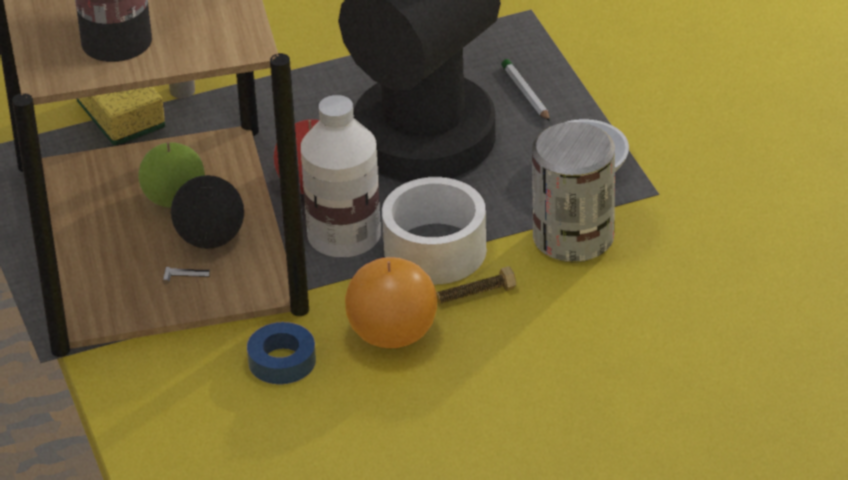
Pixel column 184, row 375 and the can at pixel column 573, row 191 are 0.38m apart.
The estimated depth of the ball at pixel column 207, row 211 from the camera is 2.69m.
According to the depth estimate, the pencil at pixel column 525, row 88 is 2.90m from the camera.
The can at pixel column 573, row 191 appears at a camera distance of 2.65m.
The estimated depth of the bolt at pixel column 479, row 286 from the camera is 2.68m.
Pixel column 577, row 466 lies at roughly 2.52m from the camera.
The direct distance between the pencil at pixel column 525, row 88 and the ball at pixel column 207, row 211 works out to 0.38m.
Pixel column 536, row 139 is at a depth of 2.68m.
